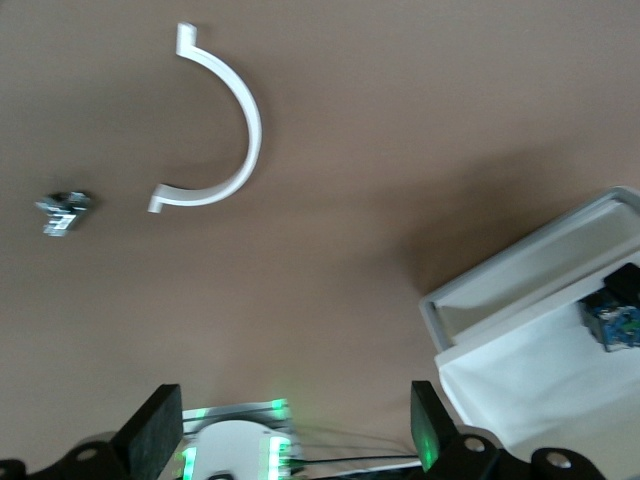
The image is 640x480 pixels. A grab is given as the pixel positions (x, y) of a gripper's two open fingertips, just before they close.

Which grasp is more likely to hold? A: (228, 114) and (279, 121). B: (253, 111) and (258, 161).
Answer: A

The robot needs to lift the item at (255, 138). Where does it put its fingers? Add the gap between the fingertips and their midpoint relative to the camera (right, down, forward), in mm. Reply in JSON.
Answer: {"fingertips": [[238, 146], [267, 155]], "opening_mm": 31, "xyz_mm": [-74, -99, 410]}

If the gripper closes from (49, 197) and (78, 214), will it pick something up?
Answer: No

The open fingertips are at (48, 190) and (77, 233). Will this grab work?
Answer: Yes

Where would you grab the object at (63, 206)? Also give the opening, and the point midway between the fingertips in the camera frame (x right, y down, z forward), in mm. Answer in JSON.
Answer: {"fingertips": [[56, 185], [77, 240]], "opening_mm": 70, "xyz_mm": [-291, -34, 437]}

